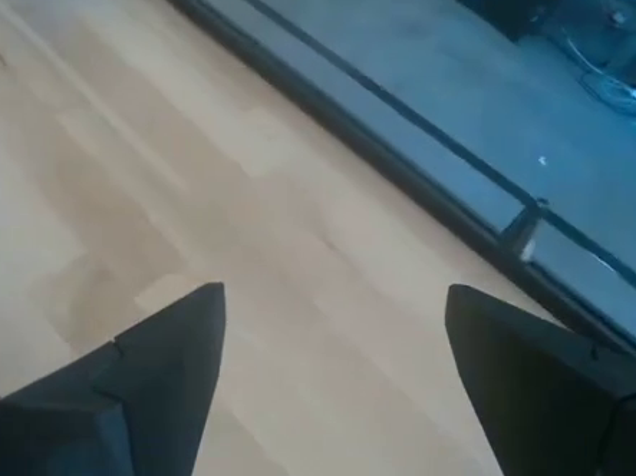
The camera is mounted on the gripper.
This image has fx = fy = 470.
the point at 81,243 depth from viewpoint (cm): 32
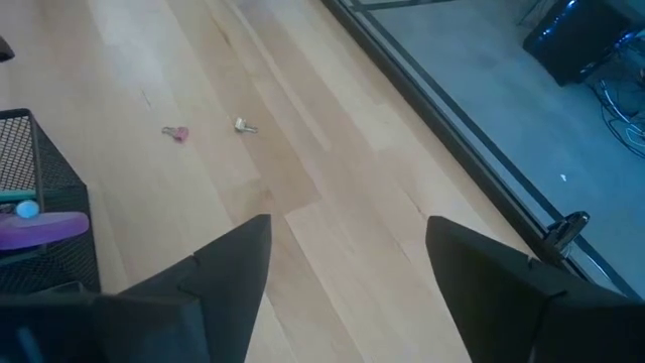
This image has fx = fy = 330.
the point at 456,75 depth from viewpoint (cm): 203
